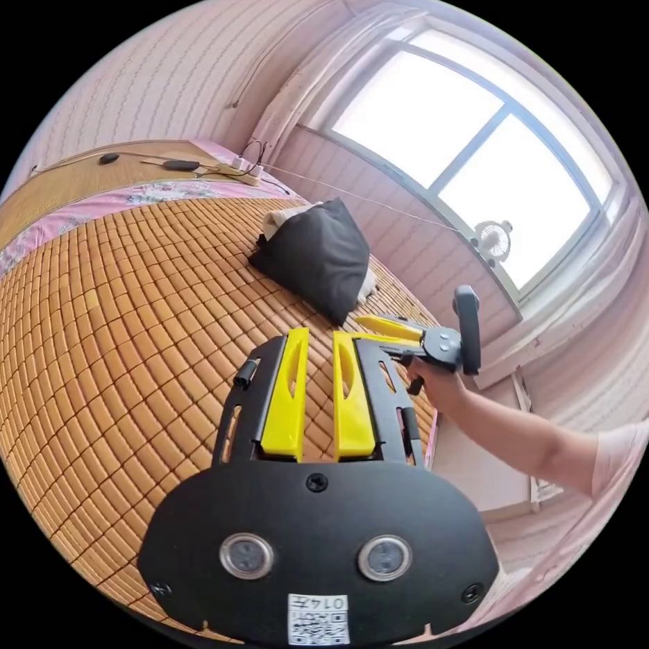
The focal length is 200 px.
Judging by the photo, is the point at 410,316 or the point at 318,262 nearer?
the point at 318,262

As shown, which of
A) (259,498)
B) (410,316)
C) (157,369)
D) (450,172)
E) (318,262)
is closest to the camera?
(259,498)

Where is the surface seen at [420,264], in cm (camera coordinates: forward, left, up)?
(124.0, -66.8, 42.0)

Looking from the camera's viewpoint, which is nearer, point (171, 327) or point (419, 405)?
point (171, 327)

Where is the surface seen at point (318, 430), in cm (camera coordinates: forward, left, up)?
(27.1, 1.0, -15.9)

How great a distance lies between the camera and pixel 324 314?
17.07 inches

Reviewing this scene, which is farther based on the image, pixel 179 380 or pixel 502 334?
pixel 502 334

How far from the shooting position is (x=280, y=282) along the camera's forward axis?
415 millimetres

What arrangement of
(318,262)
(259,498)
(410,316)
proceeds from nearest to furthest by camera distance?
(259,498) → (318,262) → (410,316)

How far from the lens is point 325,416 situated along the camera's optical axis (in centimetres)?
29.0

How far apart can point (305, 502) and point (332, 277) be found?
0.390 meters

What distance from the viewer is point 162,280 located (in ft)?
0.890

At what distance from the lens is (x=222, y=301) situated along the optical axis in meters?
0.318

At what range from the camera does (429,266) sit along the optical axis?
1.215 metres

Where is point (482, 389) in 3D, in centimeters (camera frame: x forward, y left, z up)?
(121.5, -126.9, -51.3)

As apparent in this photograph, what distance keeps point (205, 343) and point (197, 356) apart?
0.080 ft

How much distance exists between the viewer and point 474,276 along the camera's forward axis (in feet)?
3.568

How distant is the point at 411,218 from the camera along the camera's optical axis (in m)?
1.169

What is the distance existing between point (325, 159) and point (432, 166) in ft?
2.712

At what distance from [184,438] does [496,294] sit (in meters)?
1.669

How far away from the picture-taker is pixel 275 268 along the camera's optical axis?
0.404m

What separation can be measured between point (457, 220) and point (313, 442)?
1525mm

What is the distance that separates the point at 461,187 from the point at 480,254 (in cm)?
53.1
